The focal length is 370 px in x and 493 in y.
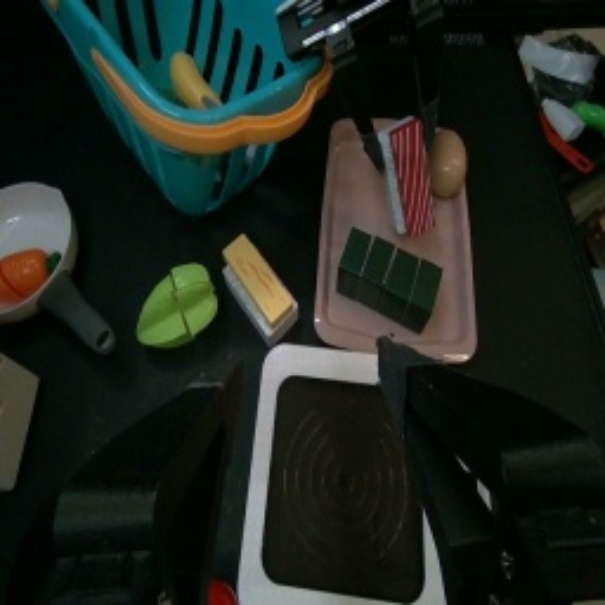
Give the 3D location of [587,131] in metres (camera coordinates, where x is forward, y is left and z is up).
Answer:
(0.646, -0.499, 0.230)

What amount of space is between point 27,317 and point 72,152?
16.6cm

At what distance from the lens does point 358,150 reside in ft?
1.348

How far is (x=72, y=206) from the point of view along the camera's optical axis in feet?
1.281

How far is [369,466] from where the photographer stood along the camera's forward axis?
0.872ft

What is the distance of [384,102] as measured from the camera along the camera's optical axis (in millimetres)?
442

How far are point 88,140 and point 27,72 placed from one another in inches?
5.43

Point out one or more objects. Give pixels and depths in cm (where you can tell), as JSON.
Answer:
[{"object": "bowl", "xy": [34, 239], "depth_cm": 36.8}, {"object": "salmon", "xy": [407, 173]}, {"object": "yellow block", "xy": [261, 287], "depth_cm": 31.8}, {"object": "plate", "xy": [358, 202], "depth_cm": 38.6}, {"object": "white scale", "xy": [350, 476], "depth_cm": 26.4}]

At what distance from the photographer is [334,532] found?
0.251 meters

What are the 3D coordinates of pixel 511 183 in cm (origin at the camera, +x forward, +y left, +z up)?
(39.5, -22.4, 9.8)

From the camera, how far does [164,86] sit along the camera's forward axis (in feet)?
1.445

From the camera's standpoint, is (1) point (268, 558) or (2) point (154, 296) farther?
(2) point (154, 296)

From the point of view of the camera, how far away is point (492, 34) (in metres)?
0.490

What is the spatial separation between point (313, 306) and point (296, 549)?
15.7 centimetres

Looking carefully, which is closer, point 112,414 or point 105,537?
point 105,537

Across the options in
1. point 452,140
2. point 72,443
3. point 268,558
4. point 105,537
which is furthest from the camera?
point 452,140

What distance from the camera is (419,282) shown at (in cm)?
30.9

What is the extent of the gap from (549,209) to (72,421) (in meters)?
0.480
